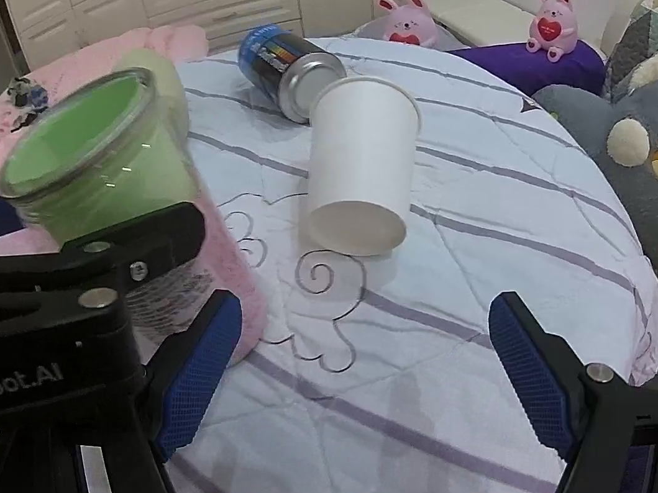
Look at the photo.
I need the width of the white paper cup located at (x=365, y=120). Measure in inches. 2.2 inches.
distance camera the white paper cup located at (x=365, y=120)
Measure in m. 0.210 meters.
